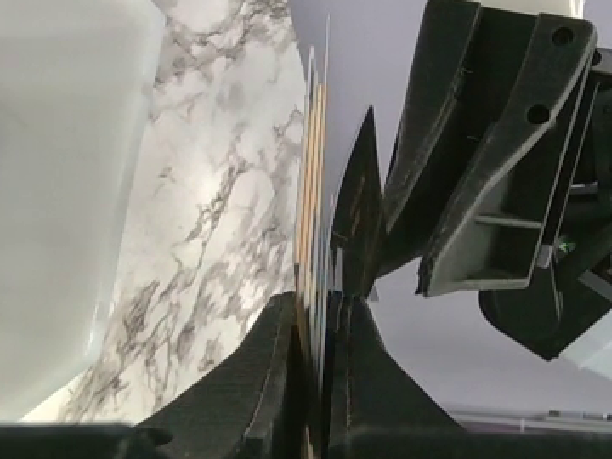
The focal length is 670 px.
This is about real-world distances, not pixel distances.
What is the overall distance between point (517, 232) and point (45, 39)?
0.202 metres

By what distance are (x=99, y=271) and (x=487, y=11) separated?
17.6cm

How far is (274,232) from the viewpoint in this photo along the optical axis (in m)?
0.577

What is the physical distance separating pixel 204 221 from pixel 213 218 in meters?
0.011

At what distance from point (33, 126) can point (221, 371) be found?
0.209 metres

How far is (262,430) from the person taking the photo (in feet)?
0.242

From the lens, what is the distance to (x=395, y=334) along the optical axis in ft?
2.820

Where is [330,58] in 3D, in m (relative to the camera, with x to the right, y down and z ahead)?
(0.024, -0.163, 0.636)

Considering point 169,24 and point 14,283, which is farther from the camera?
point 169,24

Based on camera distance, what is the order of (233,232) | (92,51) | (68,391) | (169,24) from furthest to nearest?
(233,232)
(169,24)
(68,391)
(92,51)

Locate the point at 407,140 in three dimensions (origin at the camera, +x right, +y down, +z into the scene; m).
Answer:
(0.035, -0.030, 0.226)

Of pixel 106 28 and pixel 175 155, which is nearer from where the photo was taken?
pixel 106 28

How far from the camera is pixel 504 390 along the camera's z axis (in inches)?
33.36

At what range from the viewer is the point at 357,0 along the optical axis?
592 mm

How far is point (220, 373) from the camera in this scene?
9.6 centimetres

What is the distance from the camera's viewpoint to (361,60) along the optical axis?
62.6 centimetres

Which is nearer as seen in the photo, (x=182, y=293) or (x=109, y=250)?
(x=109, y=250)

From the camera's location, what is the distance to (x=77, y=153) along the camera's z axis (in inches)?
10.31

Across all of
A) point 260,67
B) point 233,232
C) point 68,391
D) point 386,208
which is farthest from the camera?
point 260,67

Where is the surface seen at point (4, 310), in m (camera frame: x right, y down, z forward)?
(-0.112, 0.030, 0.254)

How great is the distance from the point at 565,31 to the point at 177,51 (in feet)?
0.883

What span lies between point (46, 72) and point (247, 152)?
257 mm

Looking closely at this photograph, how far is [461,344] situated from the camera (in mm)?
832
